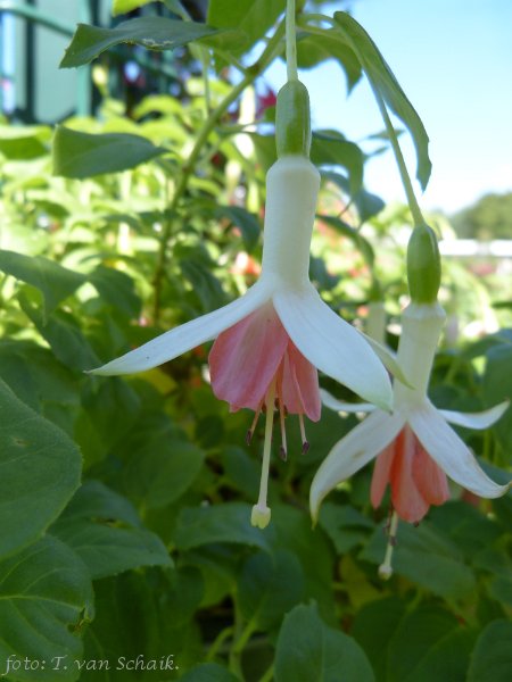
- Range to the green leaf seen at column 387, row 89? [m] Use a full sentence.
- The distance between the lens and the green leaf seen at column 387, row 89 is 0.190m.
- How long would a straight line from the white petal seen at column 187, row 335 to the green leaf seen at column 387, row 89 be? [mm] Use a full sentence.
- A string stretched from the white petal seen at column 187, row 335 to the green leaf seen at column 387, row 89 would measure 57mm.
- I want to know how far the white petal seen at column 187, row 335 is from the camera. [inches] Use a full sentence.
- From the lens, the white petal seen at column 187, row 335 is about 6.8in away.
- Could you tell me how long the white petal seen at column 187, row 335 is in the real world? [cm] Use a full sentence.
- The estimated length of the white petal seen at column 187, row 335 is 3.1cm.
